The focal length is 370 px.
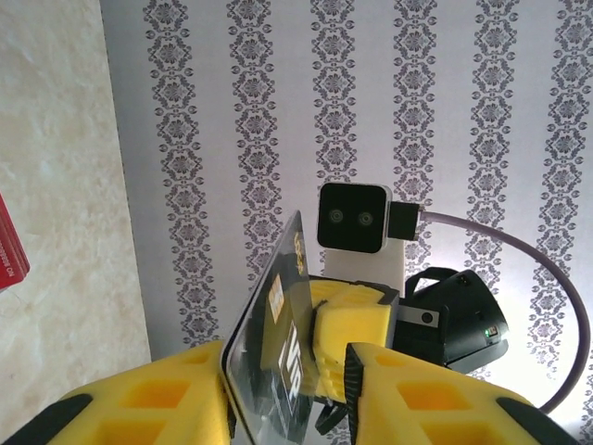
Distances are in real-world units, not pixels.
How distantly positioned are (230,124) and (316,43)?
194mm

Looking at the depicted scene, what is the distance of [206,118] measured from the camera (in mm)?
614

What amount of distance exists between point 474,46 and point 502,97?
9.9cm

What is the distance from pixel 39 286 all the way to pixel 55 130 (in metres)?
0.17

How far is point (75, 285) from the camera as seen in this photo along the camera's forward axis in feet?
1.34

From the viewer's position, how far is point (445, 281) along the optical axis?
0.28 m

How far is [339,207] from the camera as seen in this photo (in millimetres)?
225

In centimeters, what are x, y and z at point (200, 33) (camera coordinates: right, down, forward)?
(-14.5, -31.0, 58.6)

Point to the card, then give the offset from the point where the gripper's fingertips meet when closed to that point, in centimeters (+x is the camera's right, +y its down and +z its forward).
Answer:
(278, 343), offset (-0.4, -0.2, 0.5)

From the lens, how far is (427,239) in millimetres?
668

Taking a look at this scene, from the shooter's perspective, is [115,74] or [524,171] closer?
[115,74]

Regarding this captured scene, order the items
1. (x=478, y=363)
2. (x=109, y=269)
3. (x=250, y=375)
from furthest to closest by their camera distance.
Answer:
1. (x=109, y=269)
2. (x=478, y=363)
3. (x=250, y=375)

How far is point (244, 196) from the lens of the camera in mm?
643

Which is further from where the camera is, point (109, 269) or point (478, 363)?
point (109, 269)

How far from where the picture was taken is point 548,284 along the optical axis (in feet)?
2.28

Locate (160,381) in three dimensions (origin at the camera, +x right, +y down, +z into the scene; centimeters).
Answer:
(-2.5, 3.0, 7.0)

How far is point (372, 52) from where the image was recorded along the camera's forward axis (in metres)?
0.60

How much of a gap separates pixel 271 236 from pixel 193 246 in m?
0.14
